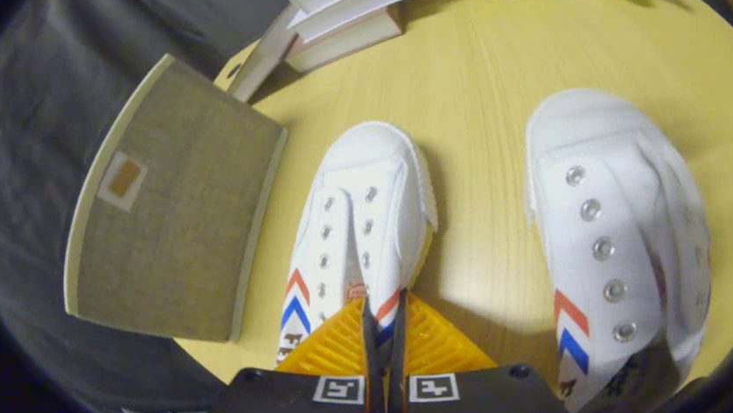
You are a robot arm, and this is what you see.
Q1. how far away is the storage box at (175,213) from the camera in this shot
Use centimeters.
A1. 20.7 centimeters

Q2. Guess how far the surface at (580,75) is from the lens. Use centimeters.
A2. 15.3 centimeters

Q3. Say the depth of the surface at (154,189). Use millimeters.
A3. 189 millimeters

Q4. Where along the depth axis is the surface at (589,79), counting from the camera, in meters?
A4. 0.148 meters

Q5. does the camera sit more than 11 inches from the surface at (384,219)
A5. nope

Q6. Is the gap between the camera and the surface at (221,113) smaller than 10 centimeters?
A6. nope

